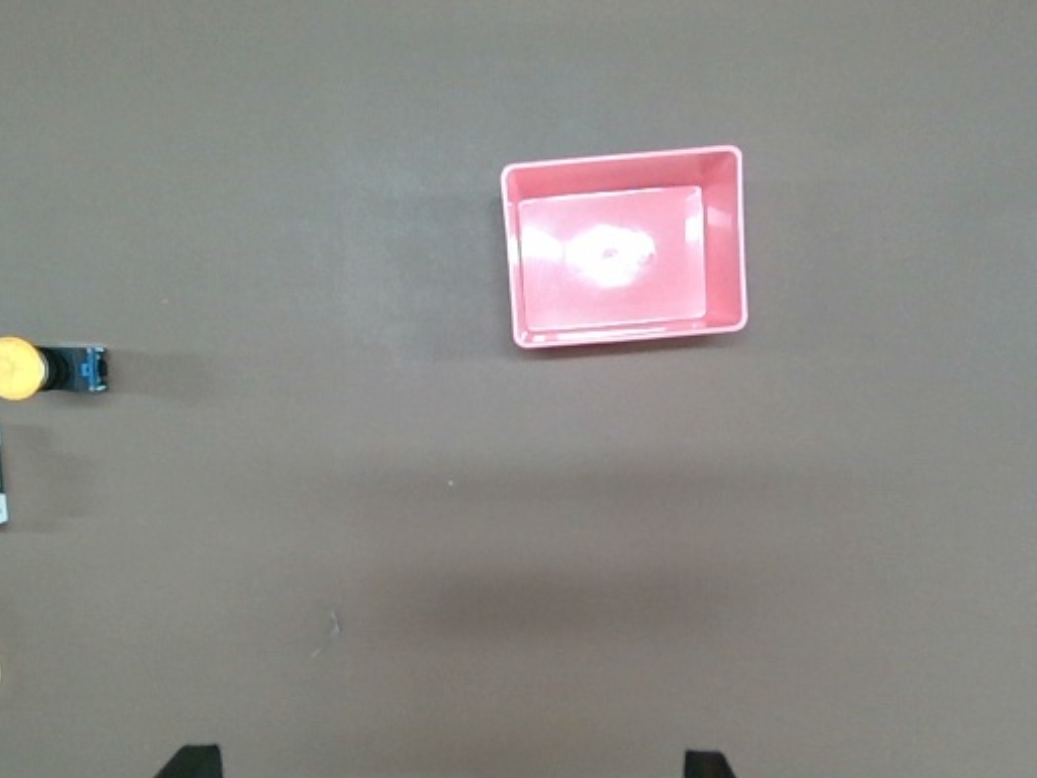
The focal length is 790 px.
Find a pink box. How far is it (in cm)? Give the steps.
Pixel: (625, 245)
Edges: (620, 156), (635, 337)
Size in the image = √((635 - 620)² + (337 - 156)²) = 182 px
Real size ≈ 12.0 cm
Depth = focal length × real size / size in the image = 790 × 12.0 / 182 = 52.1 cm
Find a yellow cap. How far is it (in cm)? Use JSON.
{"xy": [15, 370], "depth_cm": 48.0}
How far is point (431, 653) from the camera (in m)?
0.593
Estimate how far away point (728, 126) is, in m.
0.524
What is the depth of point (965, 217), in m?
0.533
